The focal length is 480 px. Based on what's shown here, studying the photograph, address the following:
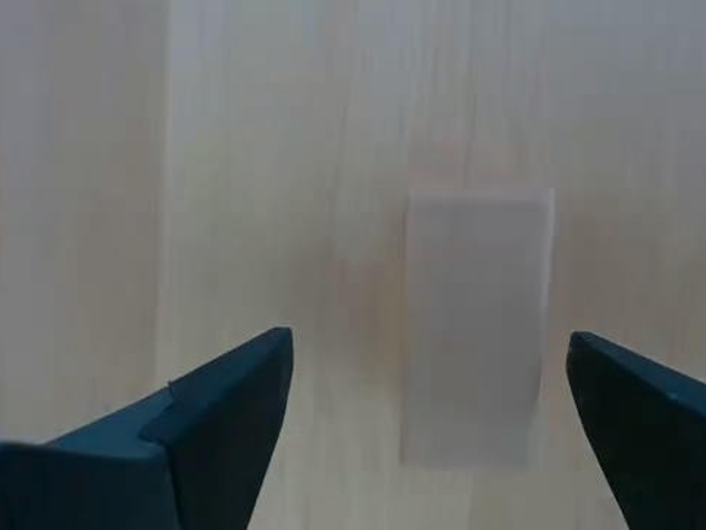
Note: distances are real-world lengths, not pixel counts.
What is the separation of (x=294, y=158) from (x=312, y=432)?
0.08 metres

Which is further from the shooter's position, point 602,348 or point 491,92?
point 491,92

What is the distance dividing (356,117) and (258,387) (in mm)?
76

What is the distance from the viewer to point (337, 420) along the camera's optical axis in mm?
141

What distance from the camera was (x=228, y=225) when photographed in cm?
13.7

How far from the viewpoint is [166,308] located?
143 mm

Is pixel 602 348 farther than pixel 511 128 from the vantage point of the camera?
No

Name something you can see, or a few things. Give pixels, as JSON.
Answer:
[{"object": "pale tan block", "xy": [477, 324]}]

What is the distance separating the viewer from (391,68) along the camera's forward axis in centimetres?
12.5

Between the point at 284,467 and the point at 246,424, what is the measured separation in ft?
0.24

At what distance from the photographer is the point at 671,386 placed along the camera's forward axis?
7.3 centimetres

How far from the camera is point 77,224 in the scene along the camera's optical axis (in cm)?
14.2

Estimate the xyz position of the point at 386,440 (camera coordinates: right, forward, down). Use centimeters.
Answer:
(1.0, 14.0, 5.2)

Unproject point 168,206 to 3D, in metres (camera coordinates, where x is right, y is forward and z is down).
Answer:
(-0.052, 0.138, -0.016)

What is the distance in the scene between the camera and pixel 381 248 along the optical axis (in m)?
0.13

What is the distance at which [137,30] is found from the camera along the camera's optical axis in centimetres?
13.2

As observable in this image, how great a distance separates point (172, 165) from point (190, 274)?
1.21 inches
